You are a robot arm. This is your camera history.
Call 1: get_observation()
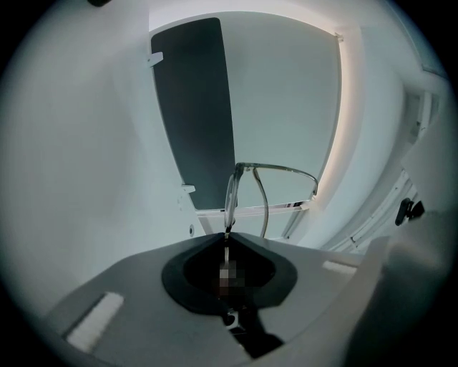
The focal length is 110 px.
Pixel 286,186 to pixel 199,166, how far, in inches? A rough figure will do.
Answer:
25 inches
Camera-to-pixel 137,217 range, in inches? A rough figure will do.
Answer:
9 inches
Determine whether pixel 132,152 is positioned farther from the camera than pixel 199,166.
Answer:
nope
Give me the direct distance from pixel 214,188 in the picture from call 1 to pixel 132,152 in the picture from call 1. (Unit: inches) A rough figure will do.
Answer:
14 inches
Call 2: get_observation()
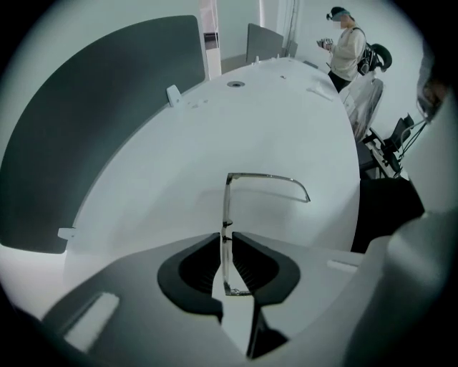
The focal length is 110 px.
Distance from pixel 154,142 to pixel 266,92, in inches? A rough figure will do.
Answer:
15 inches
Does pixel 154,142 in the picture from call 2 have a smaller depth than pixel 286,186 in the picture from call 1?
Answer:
yep
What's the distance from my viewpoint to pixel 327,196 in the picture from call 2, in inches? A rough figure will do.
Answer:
7 inches
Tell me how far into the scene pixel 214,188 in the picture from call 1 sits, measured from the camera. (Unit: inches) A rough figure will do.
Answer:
19 inches
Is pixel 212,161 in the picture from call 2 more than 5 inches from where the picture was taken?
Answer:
yep
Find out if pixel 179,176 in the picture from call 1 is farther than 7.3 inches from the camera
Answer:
yep
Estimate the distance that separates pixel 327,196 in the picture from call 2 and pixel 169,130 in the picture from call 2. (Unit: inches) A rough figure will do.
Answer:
15 inches
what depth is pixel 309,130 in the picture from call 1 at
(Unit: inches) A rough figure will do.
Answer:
19 inches
